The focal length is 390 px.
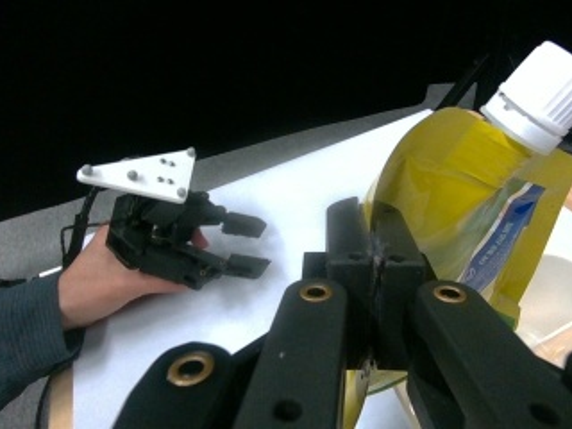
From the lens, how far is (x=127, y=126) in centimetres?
113.2

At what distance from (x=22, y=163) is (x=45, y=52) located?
0.320 m

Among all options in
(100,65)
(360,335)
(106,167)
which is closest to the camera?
(360,335)

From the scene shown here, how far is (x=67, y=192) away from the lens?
1.196 m

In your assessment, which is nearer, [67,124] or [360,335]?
[360,335]

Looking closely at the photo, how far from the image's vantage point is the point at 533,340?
293 millimetres

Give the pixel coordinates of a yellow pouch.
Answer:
(463, 199)

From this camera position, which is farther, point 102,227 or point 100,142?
point 100,142

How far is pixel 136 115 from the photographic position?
1123 millimetres

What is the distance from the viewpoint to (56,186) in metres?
1.172

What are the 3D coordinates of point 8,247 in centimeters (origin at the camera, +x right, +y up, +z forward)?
(-100.8, -12.1, 150.5)

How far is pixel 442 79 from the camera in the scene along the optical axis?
1445 millimetres

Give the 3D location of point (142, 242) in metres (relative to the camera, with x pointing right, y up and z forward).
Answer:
(-0.113, -0.022, 0.319)

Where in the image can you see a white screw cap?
[553,92]

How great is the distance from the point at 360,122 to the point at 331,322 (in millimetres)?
1587

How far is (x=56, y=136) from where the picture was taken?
1.075 meters

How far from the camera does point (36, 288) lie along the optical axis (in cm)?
34.3

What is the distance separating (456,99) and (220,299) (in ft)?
4.203

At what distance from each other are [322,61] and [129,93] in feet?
1.883
